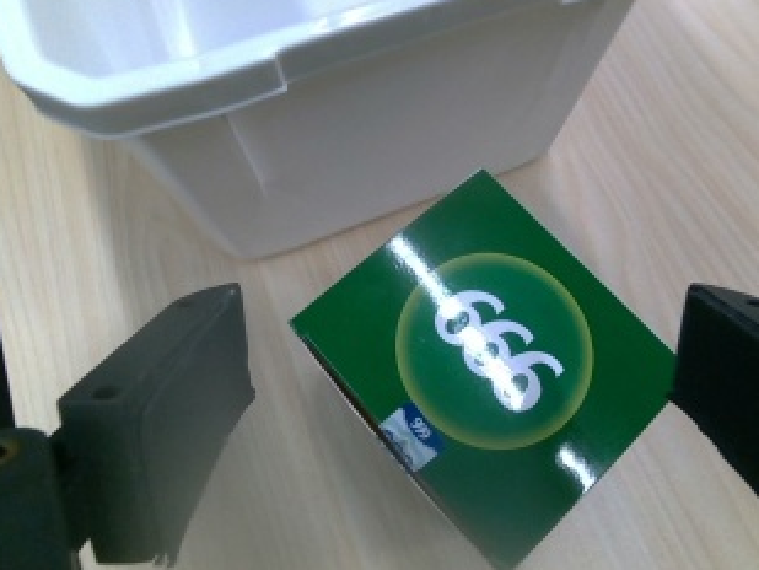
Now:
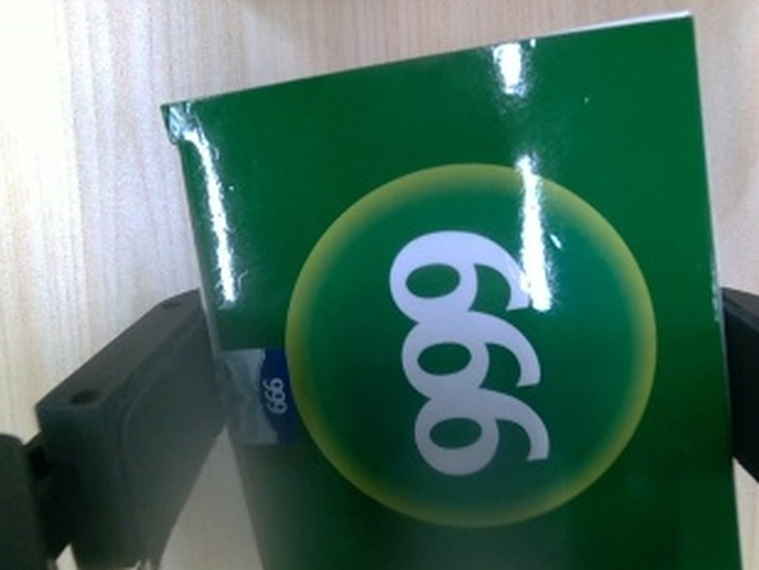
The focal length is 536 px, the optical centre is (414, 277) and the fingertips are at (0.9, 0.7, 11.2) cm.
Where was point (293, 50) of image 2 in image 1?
[300, 286]
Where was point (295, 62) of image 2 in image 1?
[303, 292]
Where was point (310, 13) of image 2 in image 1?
[305, 262]
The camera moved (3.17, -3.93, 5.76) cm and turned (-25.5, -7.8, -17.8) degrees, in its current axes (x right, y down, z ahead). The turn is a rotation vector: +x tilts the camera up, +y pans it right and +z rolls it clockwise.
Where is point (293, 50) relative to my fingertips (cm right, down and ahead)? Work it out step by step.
Match in image 1: (300, 286)
Lens distortion: small
With the camera's turn undone = (300, 286) rotated by (25.5, 7.8, 17.8) degrees = (409, 10)
Disparity in x = 409 - 293 = 116 px
Pixels from centre = 409 - 414 = -5 px
Depth = (focal length × move right - pixels from centre × move ahead) / disparity = (536 × 3.17 - (-5) × 5.76) / 116 = (1699.12 - (-28.8)) / 116 = 1727.92 / 116 = 14.9 cm
Right of the camera = (x - centre x) × depth / focal length = (293 - 414) × 14.9 / 536 = -3.4 cm
Down from the camera = (y - centre y) × depth / focal length = (50 - 277) × 14.9 / 536 = -6.3 cm
Offset = (right, down, depth) - fingertips = (-3.4, -6.3, 14.9) - (0.9, 0.7, 11.2) = (-4.3, -7.0, 3.7) cm
Between the fingers? no
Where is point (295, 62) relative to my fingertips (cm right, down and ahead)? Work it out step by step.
Match in image 1: (303, 292)
Lens distortion: small
With the camera's turn undone = (303, 292) rotated by (25.5, 7.8, 17.8) degrees = (410, 18)
Disparity in x = 410 - 295 = 115 px
Pixels from centre = 410 - 414 = -4 px
Depth = (focal length × move right - pixels from centre × move ahead) / disparity = (536 × 3.17 - (-4) × 5.76) / 115 = (1699.12 - (-23.04)) / 115 = 1722.16 / 115 = 15.0 cm
Right of the camera = (x - centre x) × depth / focal length = (295 - 414) × 15.0 / 536 = -3.3 cm
Down from the camera = (y - centre y) × depth / focal length = (62 - 277) × 15.0 / 536 = -6.0 cm
Offset = (right, down, depth) - fingertips = (-3.3, -6.0, 15.0) - (0.9, 0.7, 11.2) = (-4.2, -6.7, 3.8) cm
Between the fingers? no
